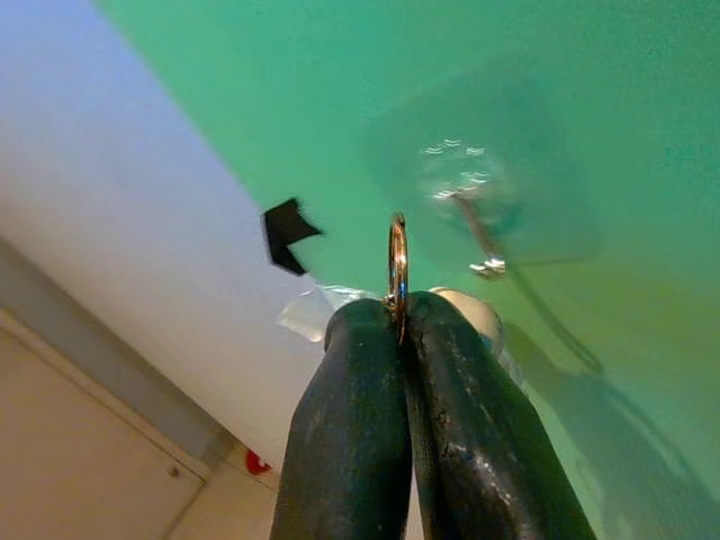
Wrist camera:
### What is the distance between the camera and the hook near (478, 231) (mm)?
129

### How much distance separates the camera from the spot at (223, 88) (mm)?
154

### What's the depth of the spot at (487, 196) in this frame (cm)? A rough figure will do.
12

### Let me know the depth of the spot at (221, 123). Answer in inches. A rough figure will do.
7

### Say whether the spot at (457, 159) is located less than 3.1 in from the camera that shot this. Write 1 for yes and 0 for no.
0

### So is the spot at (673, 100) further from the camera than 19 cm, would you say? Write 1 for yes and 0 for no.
0

